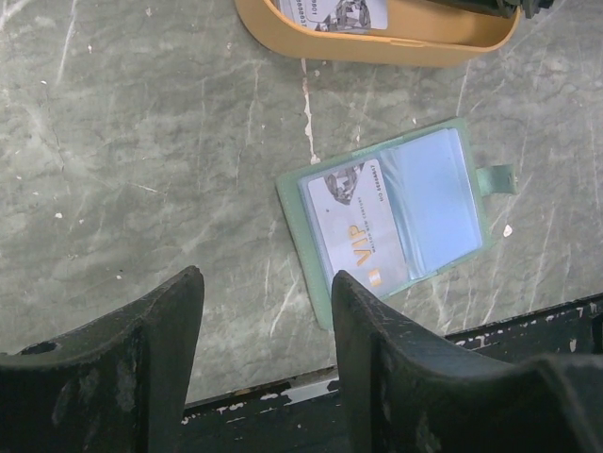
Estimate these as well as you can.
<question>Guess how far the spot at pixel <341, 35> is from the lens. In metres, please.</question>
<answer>about 0.220 m</answer>
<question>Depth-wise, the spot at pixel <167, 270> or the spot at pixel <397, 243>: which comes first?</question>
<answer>the spot at pixel <167, 270></answer>
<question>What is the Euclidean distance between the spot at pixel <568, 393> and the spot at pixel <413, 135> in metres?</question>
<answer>about 0.279 m</answer>
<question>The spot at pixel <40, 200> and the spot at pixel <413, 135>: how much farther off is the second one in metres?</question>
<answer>about 0.093 m</answer>
